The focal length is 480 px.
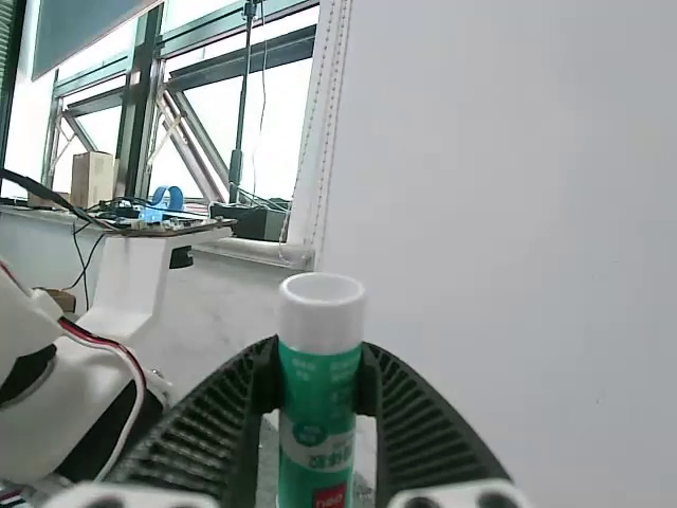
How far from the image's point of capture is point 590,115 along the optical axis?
420mm

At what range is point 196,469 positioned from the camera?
82mm

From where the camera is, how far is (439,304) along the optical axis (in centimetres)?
51.1

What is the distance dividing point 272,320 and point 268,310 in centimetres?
1.8

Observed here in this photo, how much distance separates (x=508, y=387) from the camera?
1.499ft

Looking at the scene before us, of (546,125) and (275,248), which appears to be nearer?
(546,125)

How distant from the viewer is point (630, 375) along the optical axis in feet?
1.283

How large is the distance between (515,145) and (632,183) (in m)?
0.109

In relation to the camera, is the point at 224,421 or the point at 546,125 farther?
the point at 546,125

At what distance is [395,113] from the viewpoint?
558 mm

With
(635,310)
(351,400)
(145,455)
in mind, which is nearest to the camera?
(145,455)

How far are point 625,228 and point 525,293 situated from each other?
0.332 ft

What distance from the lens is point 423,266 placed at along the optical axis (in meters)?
0.526

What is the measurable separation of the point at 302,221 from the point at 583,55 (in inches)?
15.17

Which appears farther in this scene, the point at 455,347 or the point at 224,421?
the point at 455,347

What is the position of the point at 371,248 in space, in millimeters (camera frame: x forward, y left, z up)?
(576, -29, 8)

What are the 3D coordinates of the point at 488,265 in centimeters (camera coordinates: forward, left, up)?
(47.5, -13.9, -1.0)

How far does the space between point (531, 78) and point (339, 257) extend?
11.76 inches

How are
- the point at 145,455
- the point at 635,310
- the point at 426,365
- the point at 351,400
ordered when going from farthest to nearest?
the point at 426,365, the point at 635,310, the point at 351,400, the point at 145,455

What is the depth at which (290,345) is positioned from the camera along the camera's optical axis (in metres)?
0.115

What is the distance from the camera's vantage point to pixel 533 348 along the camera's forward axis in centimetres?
44.2

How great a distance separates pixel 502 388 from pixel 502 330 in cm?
5.6

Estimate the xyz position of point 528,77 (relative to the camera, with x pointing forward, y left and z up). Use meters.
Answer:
(0.458, -0.173, 0.169)
